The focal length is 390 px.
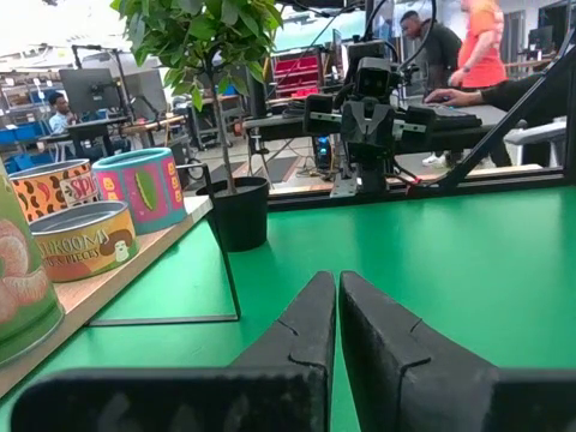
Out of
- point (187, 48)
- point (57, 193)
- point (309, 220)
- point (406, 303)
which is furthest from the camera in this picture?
point (309, 220)

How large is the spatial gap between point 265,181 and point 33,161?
5.954 m

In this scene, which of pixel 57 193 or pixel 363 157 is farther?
pixel 363 157

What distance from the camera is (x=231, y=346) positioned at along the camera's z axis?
0.410 meters

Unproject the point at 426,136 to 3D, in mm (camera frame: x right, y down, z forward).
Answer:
(207, -119, 572)

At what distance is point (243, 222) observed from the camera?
62.0cm

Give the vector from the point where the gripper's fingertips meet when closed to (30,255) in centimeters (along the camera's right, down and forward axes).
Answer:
(-13.1, -0.2, 7.1)

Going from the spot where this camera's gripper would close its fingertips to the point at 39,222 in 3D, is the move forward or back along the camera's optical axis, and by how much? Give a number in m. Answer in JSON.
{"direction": "forward", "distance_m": 0.151}

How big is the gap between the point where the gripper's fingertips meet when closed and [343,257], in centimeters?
46.7

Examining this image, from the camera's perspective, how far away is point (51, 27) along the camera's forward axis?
4.911 meters

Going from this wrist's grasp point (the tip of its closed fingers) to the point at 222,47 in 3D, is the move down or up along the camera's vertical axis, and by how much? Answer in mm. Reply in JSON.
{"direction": "up", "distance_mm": 242}

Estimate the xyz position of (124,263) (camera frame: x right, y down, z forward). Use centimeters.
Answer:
(-10.8, 3.1, 26.0)

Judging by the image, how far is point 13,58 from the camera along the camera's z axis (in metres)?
4.973

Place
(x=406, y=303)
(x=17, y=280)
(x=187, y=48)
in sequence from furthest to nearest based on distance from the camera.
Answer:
1. (x=187, y=48)
2. (x=406, y=303)
3. (x=17, y=280)

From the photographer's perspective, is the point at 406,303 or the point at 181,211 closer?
the point at 181,211

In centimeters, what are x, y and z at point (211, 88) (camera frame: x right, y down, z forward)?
(-10.8, -18.3, 56.0)

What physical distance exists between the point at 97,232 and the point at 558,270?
487 mm

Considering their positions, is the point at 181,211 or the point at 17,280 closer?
the point at 17,280

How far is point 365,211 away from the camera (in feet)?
2.407

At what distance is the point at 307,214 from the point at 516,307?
1.446 ft

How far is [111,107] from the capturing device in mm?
4865

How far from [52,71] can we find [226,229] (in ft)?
18.589

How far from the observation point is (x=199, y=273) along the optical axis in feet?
1.918

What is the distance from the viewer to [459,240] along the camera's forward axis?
0.562 m

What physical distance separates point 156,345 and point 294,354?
1.366 feet

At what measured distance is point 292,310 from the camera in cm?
7.8

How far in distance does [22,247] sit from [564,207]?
2.367 feet
